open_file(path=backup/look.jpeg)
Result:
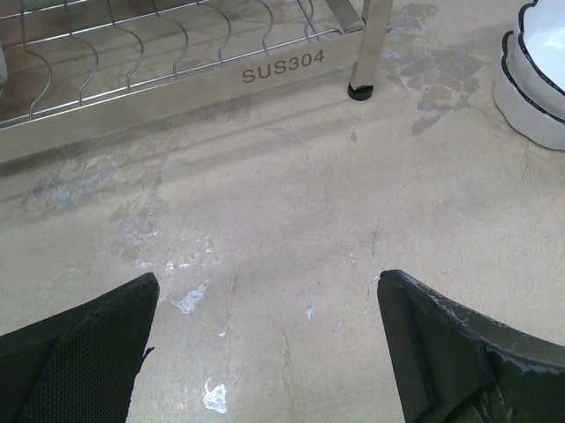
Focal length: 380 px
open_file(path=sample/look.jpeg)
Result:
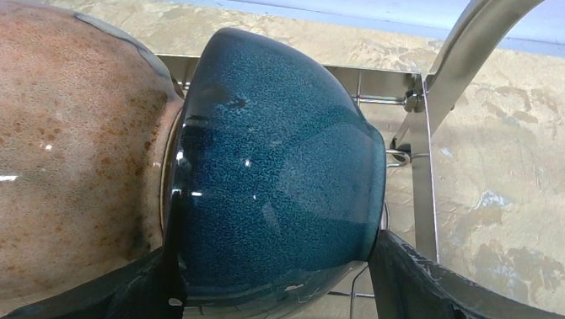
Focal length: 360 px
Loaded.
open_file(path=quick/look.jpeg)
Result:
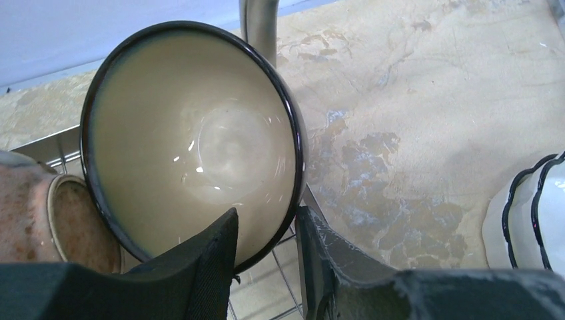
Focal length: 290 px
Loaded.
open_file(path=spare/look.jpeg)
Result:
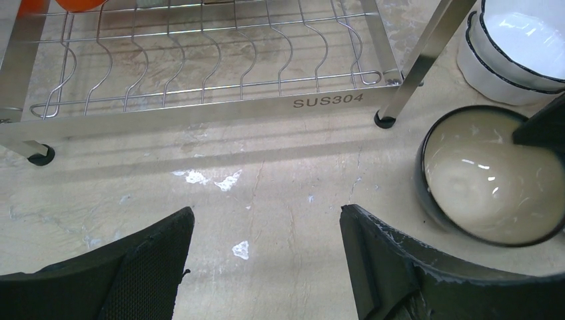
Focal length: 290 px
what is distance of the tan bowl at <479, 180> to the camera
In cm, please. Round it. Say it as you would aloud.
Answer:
twenty-nine centimetres
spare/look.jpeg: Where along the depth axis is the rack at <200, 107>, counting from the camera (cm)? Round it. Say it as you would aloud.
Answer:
twenty-six centimetres
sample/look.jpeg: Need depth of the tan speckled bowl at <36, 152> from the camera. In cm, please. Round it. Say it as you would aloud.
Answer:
ten centimetres
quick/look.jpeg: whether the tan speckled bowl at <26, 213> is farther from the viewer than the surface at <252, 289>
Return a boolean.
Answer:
false
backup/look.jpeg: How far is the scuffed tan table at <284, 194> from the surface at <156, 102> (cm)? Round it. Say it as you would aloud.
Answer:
twelve centimetres
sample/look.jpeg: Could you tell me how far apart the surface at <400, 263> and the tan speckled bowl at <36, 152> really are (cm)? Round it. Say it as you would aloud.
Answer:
eleven centimetres
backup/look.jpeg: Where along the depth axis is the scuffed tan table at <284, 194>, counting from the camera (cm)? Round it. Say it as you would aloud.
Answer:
thirty-one centimetres
